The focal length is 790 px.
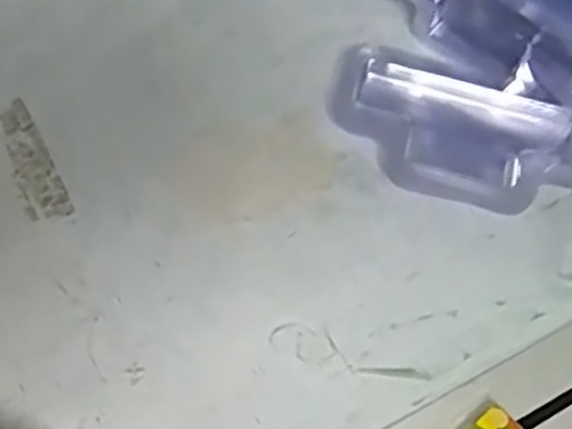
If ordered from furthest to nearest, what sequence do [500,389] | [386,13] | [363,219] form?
[386,13] > [363,219] > [500,389]

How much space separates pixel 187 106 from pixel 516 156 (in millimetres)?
174

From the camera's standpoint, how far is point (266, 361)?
0.360m

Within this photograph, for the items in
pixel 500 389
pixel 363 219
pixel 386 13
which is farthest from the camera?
pixel 386 13

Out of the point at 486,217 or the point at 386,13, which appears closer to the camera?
the point at 486,217

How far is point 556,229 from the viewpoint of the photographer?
1.315 ft

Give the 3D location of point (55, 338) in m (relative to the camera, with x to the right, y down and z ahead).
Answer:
(-0.104, 0.056, 0.360)

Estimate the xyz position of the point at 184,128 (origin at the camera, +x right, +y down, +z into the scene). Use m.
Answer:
(-0.053, -0.045, 0.419)

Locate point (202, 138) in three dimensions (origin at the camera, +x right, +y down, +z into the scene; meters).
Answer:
(-0.044, -0.040, 0.417)

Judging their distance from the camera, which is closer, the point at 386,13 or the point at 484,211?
the point at 484,211

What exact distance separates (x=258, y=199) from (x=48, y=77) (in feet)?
0.434

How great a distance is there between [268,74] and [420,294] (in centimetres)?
14.7

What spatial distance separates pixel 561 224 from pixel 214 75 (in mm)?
199

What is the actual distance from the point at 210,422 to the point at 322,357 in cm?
5.8

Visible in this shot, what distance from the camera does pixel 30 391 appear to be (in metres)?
0.347

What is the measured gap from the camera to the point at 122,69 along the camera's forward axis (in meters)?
0.434

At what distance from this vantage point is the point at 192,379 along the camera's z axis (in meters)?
0.356

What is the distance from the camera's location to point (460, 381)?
0.362 m

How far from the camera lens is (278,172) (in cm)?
40.8

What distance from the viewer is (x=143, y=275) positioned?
38.1 centimetres

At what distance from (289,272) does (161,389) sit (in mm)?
81

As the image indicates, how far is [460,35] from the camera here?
1.424 feet

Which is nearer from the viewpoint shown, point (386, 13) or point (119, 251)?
point (119, 251)
